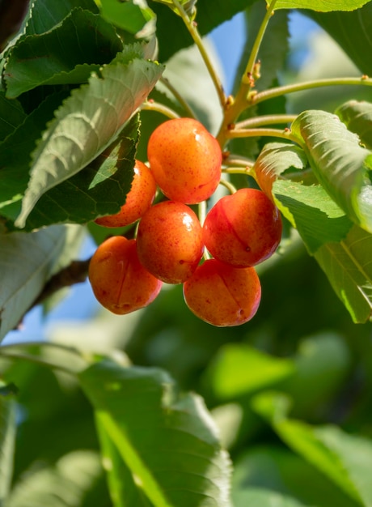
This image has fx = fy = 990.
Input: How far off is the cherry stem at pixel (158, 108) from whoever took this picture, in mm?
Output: 279 mm from the camera.
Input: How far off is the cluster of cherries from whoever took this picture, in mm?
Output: Maybe 244 mm.
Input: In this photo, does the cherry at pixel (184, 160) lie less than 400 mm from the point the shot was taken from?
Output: yes
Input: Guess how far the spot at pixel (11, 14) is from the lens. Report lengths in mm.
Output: The spot at pixel (11, 14) sits about 319 mm away.
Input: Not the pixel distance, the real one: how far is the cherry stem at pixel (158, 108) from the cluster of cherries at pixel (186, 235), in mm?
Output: Roughly 51 mm in a straight line.
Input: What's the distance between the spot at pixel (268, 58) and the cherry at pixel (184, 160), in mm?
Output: Best guess: 101 mm.
